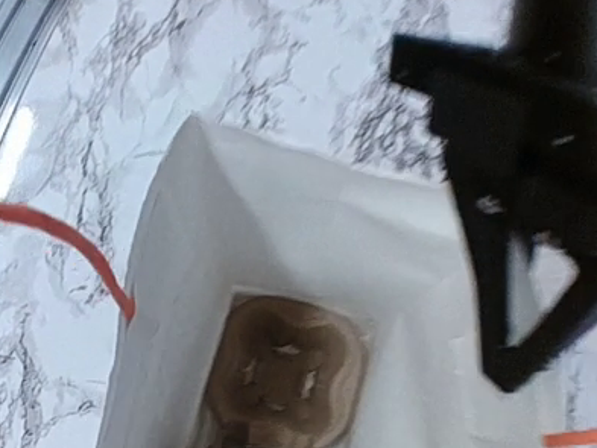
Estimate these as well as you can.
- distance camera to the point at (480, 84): 10.0 cm
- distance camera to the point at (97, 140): 40.1 cm
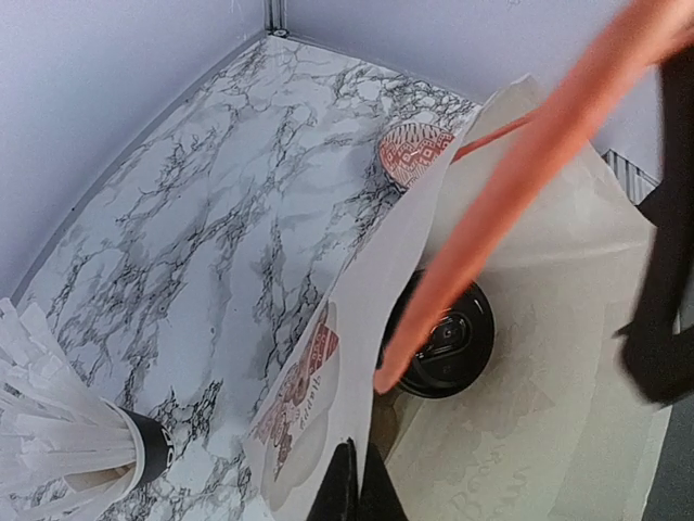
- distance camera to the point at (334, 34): 63.7 cm
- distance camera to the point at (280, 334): 37.5 cm
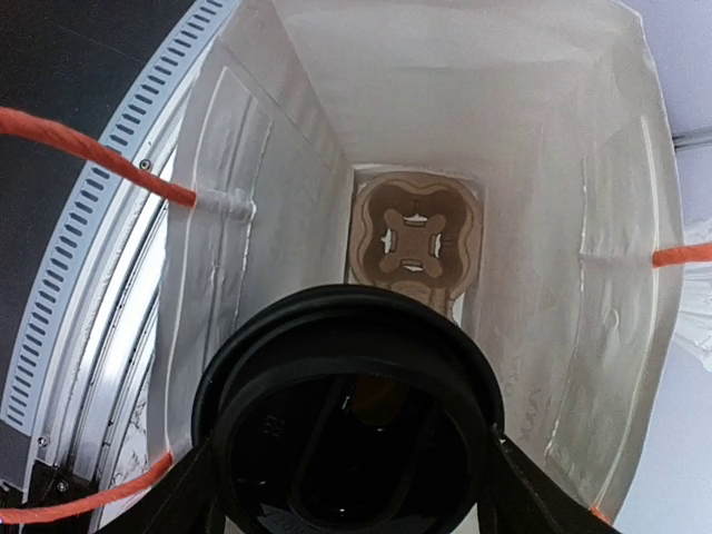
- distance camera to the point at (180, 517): 6.6 cm
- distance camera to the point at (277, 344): 8.8 cm
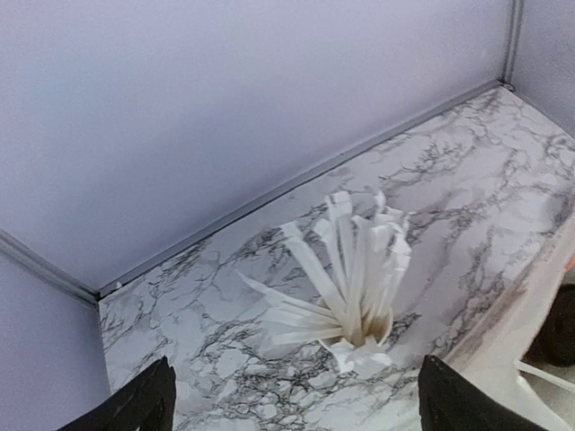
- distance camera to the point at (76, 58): 28.8 cm
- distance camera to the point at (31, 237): 42.5 cm
